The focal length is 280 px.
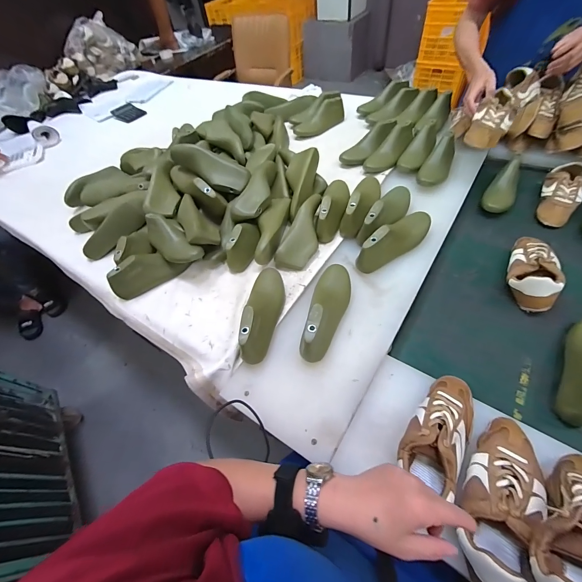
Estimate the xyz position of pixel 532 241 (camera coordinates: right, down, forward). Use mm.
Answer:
(600, -123, 717)

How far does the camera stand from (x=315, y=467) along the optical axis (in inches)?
12.25

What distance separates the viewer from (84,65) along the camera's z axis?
6.052 feet

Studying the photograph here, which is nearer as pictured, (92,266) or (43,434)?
(92,266)

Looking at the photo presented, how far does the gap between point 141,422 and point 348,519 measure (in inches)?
50.54

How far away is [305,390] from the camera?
1.790 ft

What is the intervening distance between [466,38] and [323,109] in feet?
1.584

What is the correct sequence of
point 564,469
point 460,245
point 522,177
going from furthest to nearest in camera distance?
point 522,177
point 460,245
point 564,469

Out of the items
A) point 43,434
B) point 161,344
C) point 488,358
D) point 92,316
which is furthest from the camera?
point 92,316

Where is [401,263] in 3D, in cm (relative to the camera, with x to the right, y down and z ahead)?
(26.6, -6.5, 68.8)

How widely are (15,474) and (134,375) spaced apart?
0.574 metres

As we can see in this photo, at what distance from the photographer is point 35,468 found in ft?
2.950

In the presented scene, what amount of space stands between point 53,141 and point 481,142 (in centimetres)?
182.8

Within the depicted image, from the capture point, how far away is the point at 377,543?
25.6 centimetres

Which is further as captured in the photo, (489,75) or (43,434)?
(43,434)

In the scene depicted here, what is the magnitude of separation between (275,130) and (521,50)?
818mm

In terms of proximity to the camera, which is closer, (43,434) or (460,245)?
(460,245)

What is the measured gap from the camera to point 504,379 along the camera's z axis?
570 mm

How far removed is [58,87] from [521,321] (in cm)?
259.5

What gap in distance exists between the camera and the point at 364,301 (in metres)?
0.639

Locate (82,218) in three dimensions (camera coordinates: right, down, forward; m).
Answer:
(-0.636, -0.219, 0.848)

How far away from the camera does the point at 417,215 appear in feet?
2.374

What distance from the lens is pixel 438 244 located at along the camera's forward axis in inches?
29.27
